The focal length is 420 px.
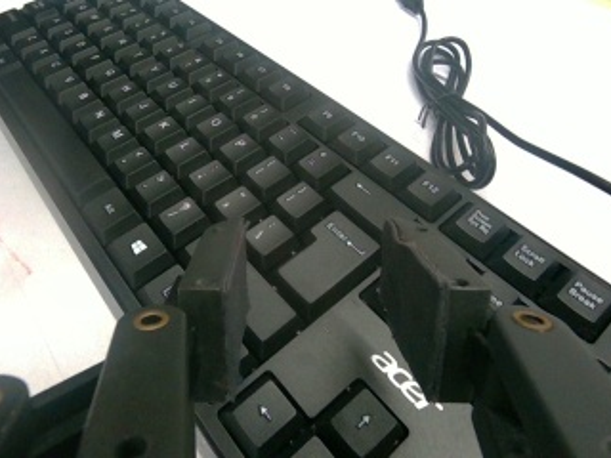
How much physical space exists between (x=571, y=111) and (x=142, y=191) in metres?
0.225

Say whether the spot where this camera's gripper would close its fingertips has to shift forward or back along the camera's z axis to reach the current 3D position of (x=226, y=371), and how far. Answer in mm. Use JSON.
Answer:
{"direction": "back", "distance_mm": 39}

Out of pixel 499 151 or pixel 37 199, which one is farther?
pixel 499 151

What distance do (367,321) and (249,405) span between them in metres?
0.045

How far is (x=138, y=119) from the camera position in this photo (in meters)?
0.185

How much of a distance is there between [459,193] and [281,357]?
9.1cm

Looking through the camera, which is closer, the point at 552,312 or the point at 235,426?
the point at 235,426

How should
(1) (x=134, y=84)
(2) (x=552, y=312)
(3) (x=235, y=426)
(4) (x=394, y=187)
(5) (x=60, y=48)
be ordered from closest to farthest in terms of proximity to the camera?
1. (3) (x=235, y=426)
2. (2) (x=552, y=312)
3. (4) (x=394, y=187)
4. (1) (x=134, y=84)
5. (5) (x=60, y=48)

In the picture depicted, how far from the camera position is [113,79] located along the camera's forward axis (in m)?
0.205

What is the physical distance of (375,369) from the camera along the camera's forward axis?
125mm

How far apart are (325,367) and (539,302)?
0.237 feet

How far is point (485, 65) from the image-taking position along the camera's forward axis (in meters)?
0.257

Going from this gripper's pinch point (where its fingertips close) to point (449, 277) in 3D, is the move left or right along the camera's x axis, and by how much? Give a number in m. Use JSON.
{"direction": "right", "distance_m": 0.024}

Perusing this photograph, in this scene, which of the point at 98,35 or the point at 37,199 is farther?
the point at 98,35

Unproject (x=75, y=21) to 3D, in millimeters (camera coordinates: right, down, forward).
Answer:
(-140, -127, 242)

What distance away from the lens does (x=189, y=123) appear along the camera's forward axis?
186mm

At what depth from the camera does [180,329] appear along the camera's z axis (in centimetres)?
6.6

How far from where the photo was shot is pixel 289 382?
0.121 meters

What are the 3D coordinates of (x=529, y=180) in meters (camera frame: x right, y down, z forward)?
(0.103, -0.022, 0.198)

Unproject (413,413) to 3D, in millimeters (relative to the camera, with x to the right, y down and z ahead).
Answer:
(30, 51, 118)

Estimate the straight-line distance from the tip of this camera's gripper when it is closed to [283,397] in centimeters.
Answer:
4.2

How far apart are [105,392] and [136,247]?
10.0 cm

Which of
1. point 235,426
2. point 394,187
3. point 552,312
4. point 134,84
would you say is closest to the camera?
point 235,426

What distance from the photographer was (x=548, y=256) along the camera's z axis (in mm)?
143

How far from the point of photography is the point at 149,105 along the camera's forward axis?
19.1 cm

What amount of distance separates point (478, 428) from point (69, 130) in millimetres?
193

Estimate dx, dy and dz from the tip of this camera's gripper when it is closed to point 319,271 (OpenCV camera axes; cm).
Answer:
(0.3, 0.8, 2.6)
